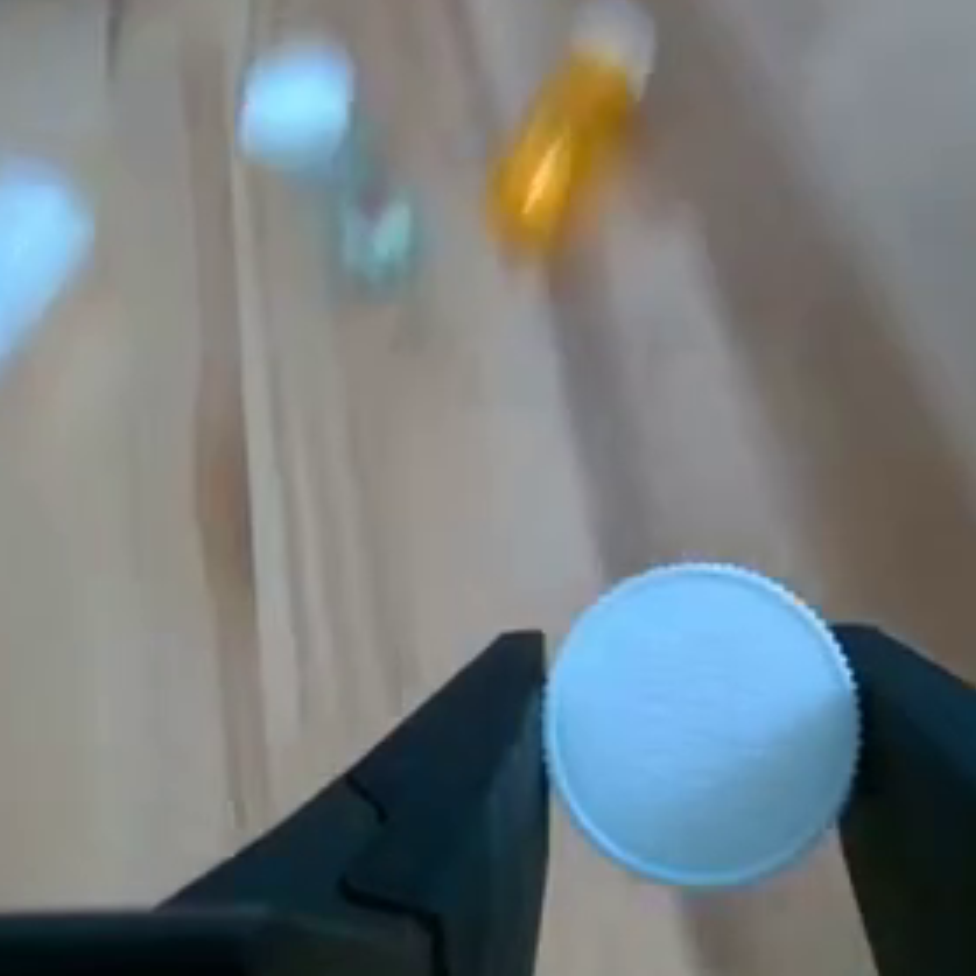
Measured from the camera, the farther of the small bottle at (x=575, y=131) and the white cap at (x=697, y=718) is the small bottle.
